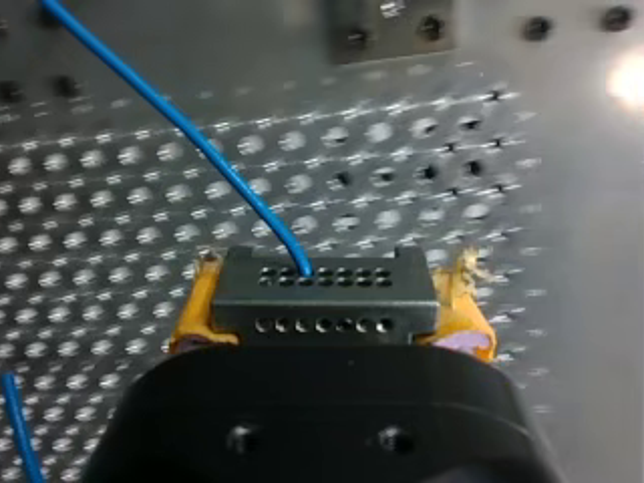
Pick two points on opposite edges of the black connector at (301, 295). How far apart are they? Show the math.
Physical size ≈ 4.4 cm
Opposite edges: (210, 295), (437, 297)
Size in pixels = √((437 − 210)² + (297 − 295)²) = 227 px
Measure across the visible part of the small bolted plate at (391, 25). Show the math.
Physical size ≈ 5.5 cm
Opposite edges: (325, 32), (453, 32)
Size in pixels = 453 − 325 = 128 px
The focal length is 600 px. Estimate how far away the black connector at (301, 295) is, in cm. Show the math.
Distance = focal length × physical size / size in pixels = 600 × 4.4 / 227 = 11.6 cm
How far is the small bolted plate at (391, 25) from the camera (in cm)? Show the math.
Distance = focal length × physical size / size in pixels = 600 × 5.5 / 128 = 25.8 cm
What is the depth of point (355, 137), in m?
0.274
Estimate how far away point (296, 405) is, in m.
0.079
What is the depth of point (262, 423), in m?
0.076
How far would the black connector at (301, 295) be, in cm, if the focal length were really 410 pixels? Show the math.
Distance = focal length × physical size / size in pixels = 410 × 4.4 / 227 = 7.9 cm
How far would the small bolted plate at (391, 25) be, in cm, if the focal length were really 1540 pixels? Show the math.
Distance = focal length × physical size / size in pixels = 1540 × 5.5 / 128 = 66.2 cm
